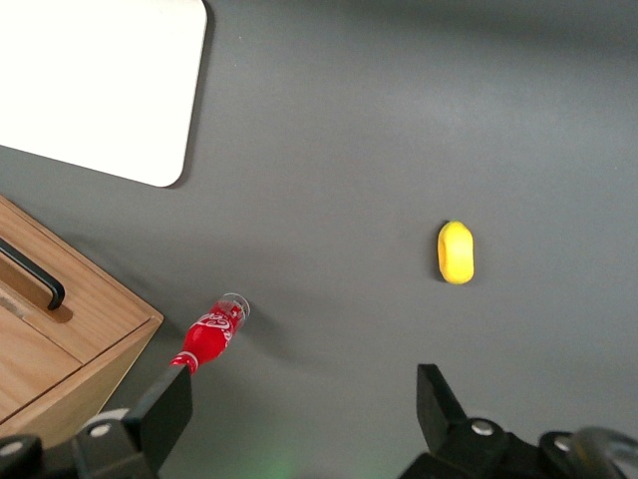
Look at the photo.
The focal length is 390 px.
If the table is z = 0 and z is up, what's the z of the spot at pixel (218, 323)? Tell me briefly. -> Its height is 9.7 cm.
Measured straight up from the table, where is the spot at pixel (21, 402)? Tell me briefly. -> Its height is 24.8 cm.
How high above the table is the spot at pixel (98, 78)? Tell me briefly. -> Its height is 0.0 cm.
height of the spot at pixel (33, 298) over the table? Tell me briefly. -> Its height is 13.5 cm.
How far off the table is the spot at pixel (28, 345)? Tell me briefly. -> It's 19.2 cm up.
